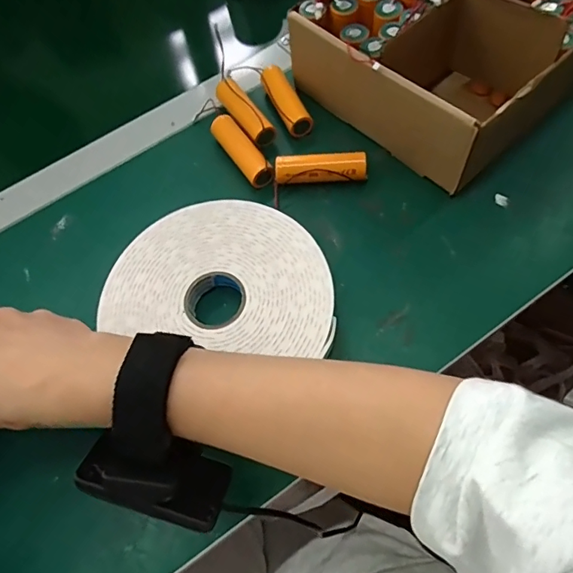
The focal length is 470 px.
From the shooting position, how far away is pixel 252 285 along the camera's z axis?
0.328m

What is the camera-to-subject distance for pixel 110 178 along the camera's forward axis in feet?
1.326

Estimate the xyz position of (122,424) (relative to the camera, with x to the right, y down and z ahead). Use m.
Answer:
(-0.070, 0.059, 0.200)

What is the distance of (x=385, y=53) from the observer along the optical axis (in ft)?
1.113

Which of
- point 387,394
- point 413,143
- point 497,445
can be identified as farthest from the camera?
point 413,143

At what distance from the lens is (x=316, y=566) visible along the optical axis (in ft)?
1.387

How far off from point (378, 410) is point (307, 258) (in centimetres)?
15.8

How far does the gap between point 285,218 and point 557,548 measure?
25.5 cm

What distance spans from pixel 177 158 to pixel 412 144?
0.643ft

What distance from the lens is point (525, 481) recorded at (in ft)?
0.542

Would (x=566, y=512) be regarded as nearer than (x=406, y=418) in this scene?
Yes

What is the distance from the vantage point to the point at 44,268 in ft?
1.234

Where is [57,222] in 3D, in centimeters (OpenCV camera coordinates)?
(-19.1, -5.3, 38.9)

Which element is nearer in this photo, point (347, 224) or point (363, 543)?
point (347, 224)

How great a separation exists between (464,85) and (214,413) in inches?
14.27

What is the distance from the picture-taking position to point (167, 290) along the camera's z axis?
0.331 meters

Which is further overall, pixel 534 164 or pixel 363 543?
pixel 363 543

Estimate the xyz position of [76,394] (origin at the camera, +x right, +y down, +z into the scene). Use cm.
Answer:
(-9.1, 4.7, 20.3)

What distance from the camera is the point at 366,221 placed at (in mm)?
363

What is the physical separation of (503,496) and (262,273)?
21.0 centimetres

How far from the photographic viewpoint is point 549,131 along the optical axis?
0.381 m

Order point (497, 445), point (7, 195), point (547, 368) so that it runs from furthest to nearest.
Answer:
1. point (547, 368)
2. point (7, 195)
3. point (497, 445)

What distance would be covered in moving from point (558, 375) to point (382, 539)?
1.645 feet
